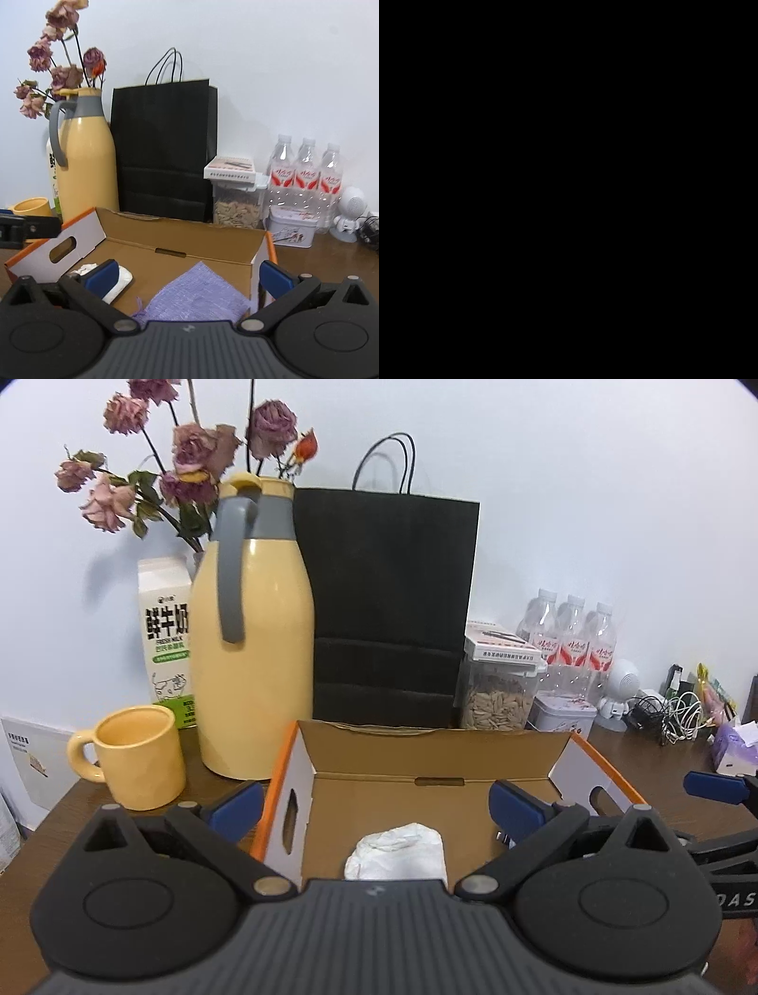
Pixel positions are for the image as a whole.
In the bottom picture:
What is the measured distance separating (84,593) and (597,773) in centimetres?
90.0

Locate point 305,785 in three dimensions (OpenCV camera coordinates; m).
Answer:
(-0.070, 0.087, 0.331)

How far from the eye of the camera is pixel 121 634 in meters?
0.545

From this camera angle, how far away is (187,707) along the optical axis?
43.4 centimetres

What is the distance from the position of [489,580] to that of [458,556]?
5.92 inches

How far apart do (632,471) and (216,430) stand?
2.285ft

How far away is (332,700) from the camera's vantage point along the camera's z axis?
0.485 meters

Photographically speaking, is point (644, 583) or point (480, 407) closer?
point (480, 407)

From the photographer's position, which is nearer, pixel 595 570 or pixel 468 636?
pixel 468 636

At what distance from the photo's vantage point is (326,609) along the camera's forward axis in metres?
0.448

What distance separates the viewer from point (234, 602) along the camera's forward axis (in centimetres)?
26.2

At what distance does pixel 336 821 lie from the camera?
320mm

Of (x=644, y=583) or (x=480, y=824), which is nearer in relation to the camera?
(x=480, y=824)

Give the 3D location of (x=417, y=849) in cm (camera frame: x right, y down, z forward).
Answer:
(3.2, 12.3, 26.4)

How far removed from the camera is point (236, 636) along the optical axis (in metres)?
0.286

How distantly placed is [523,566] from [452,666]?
9.28 inches

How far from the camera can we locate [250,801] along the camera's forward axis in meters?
0.119
